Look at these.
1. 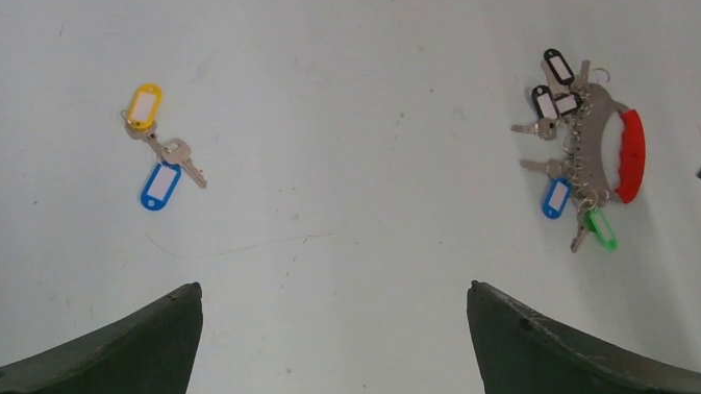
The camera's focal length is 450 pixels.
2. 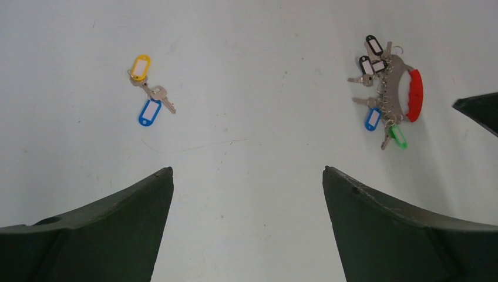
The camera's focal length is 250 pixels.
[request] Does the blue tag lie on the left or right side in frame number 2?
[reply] right
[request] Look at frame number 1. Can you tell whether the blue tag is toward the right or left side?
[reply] right
